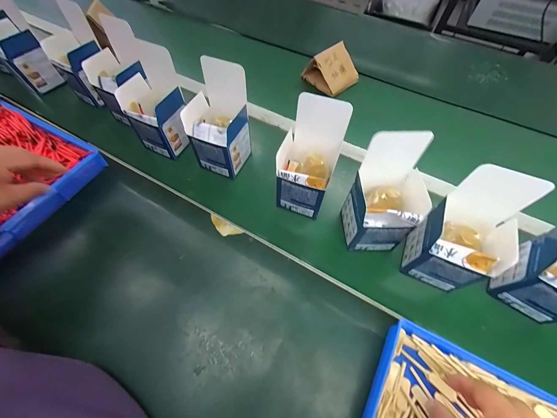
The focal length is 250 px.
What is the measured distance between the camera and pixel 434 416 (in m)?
0.252

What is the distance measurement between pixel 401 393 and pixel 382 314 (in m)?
0.096

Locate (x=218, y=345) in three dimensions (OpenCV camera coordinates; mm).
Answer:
(-86, 195, 353)

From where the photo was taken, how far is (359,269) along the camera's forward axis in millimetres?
425

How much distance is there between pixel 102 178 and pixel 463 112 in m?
0.816

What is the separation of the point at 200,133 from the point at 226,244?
201 millimetres

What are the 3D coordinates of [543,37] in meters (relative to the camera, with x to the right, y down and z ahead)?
(1.502, -0.975, 1.401)

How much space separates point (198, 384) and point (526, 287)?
1.522 feet

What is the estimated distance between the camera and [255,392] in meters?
0.328

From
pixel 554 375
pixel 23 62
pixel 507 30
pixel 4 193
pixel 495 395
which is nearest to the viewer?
pixel 495 395

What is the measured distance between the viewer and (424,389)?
314 mm

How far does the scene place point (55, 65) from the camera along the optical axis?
1.655ft

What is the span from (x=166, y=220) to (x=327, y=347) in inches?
13.01

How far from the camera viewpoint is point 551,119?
59.6 centimetres

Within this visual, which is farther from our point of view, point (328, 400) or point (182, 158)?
point (182, 158)

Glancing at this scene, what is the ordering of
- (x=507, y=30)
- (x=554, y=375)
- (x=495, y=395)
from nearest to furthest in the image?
(x=495, y=395), (x=554, y=375), (x=507, y=30)

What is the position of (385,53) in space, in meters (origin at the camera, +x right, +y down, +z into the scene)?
(0.330, -0.480, 0.761)

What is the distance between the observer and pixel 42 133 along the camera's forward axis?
18.64 inches

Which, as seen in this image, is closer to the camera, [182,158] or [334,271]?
[334,271]

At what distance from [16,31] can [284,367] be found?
77.6cm

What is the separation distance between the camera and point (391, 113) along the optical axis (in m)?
0.650

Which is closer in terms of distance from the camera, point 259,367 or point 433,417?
point 433,417

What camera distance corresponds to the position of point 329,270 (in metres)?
0.436
